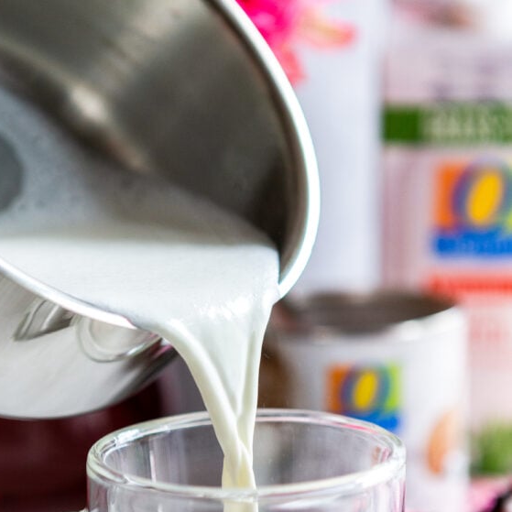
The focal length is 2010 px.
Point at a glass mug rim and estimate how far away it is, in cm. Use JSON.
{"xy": [258, 493], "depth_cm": 52.5}
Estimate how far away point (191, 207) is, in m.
0.635
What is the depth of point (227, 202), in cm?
62.9
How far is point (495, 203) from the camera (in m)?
0.844
